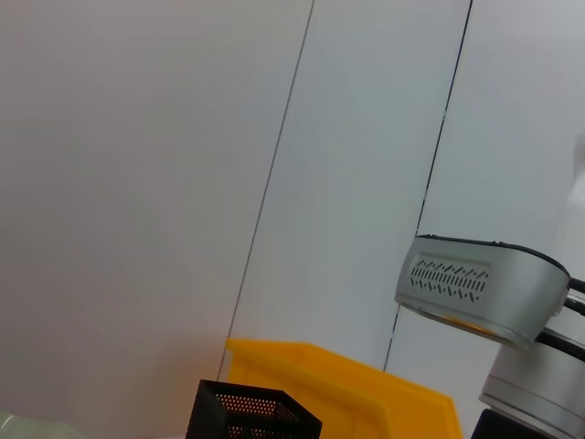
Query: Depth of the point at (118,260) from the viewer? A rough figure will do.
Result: 52 centimetres or so.
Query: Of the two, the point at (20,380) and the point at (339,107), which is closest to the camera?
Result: Looks like the point at (20,380).
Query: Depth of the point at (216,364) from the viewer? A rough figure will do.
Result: I'd estimate 64 centimetres.
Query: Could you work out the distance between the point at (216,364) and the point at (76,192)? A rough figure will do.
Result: 27 centimetres
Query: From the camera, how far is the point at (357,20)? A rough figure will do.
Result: That's 75 centimetres.
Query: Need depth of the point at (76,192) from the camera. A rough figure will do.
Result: That's 48 centimetres.
